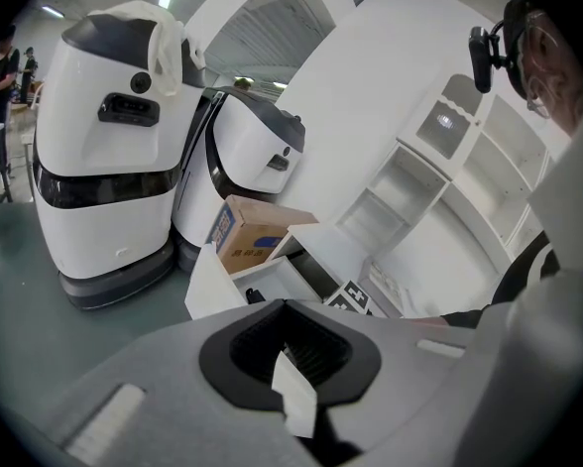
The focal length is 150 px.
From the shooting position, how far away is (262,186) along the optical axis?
0.781 meters

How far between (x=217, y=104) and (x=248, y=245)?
0.696 m

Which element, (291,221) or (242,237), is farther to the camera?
(291,221)

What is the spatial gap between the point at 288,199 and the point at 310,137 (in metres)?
0.525

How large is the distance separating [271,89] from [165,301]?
6.005m

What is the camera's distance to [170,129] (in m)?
0.327

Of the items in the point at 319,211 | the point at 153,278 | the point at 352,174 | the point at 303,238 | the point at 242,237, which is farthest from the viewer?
the point at 319,211

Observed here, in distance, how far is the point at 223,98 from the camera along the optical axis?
518 mm

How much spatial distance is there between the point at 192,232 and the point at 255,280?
1.730 feet

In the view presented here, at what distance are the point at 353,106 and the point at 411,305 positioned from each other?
129.7 cm

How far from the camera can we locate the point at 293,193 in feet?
3.755

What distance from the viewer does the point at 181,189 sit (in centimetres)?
67.5

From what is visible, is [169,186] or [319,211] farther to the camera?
[319,211]

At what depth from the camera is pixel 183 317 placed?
639mm

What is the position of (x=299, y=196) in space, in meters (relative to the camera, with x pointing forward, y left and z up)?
(1.121, -0.065, 0.281)

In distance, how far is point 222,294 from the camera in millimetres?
201

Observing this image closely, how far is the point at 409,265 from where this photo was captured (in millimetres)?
756

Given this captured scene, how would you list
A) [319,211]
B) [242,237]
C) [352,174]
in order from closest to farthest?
[242,237], [352,174], [319,211]

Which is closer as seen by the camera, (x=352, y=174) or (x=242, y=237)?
(x=242, y=237)

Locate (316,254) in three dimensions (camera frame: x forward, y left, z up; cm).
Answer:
(40.8, -7.0, -5.8)

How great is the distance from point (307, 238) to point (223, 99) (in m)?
0.751

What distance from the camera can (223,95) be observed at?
0.517 m

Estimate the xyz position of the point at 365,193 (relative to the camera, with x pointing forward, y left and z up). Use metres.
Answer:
(0.730, -0.390, 0.207)
